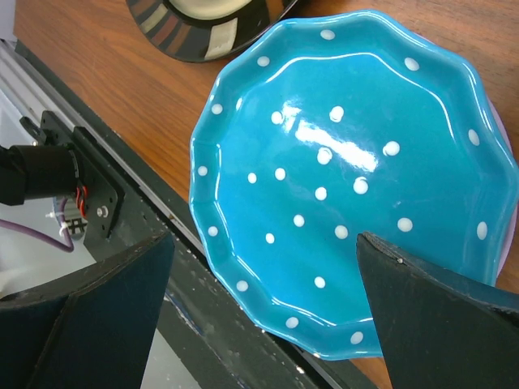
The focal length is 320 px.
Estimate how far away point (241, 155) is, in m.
0.22
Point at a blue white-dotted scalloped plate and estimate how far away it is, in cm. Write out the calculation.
Position in the image: (346, 127)
Edges: (210, 264), (483, 91)
Size in pixels = sqrt((483 - 210)**2 + (264 - 91)**2) = 323 px
Physical size ~ 19.3 cm
Distance from the camera = focal length * physical size / size in pixels = 320 * 19.3 / 323 = 19.1 cm
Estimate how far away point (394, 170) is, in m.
0.17
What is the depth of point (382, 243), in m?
0.12
